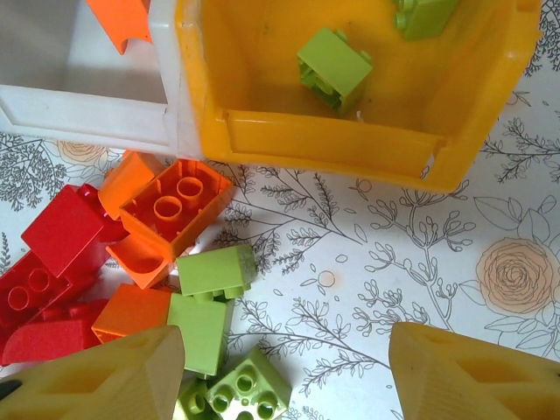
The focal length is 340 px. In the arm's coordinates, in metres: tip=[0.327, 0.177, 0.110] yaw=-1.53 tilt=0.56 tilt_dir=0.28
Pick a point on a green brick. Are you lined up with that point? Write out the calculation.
Green brick: at (217, 269)
Going straight down, the gripper lands at: (310, 291)
Error right in the picture ≈ -0.041 m
Error up in the picture ≈ 0.015 m
Picture right, in the arm's axes = (cos(yaw), sin(yaw)) = (cos(-1.53), sin(-1.53)) = (0.041, -0.999)
Picture up, in the arm's axes = (-sin(yaw), cos(yaw)) = (0.999, 0.041)
Move = error right × picture right + error up × picture up = -0.041 × (0.041, -0.999) + 0.015 × (0.999, 0.041) = (0.013, 0.042) m
Goal = tip + move = (0.327, 0.177) + (0.013, 0.042) = (0.340, 0.219) m
Distance to move = √(0.013² + 0.042²) = 0.044 m
Lined up (within 0.02 m)? 0.044 ≥ 0.02, so no
